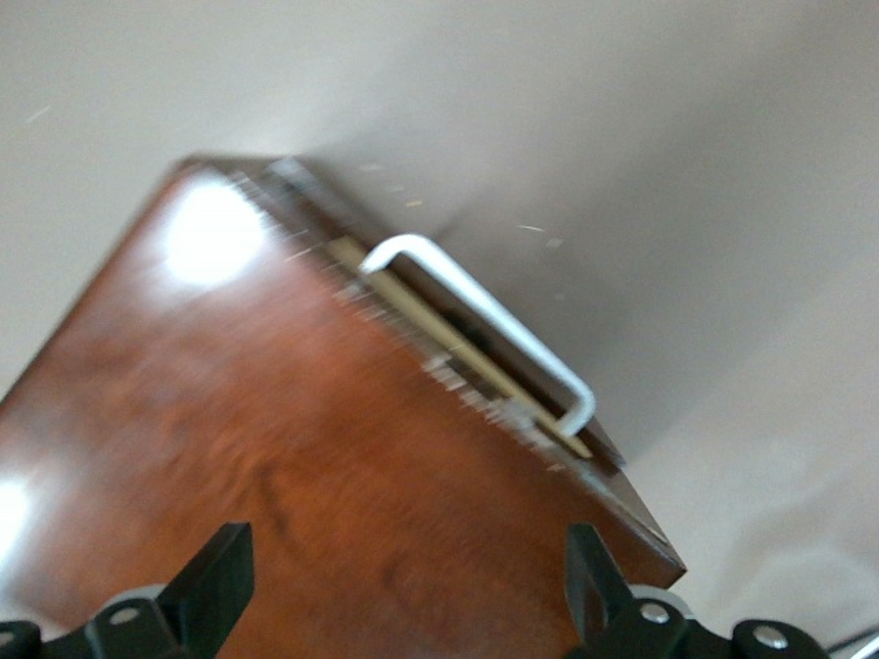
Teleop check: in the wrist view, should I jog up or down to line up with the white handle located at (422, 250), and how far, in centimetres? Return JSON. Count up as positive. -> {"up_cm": 9.9}
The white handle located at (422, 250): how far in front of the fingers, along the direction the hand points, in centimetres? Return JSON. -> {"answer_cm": 15.6}
